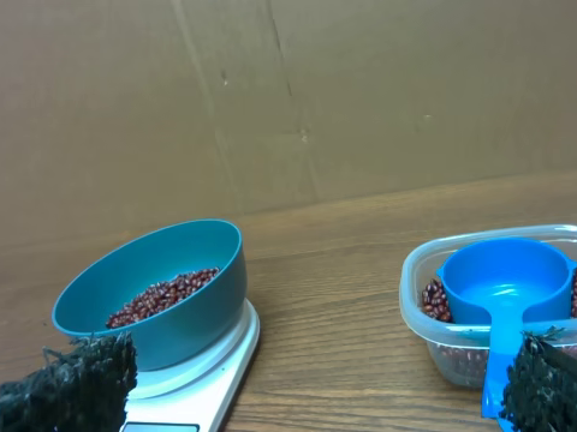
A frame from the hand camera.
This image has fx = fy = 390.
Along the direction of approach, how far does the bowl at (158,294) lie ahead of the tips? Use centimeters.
24.8
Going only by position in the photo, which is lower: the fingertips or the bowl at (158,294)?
the fingertips
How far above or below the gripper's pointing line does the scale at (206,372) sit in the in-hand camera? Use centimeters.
17.9 down
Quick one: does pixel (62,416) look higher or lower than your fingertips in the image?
lower
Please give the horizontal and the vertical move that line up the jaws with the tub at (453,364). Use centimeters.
8.5 right, 13.2 down
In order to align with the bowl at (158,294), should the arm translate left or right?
left
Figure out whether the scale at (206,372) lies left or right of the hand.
left
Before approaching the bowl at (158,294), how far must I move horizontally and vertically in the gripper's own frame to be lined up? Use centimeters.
17.2 left, 16.5 down
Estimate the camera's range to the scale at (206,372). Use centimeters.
31.7
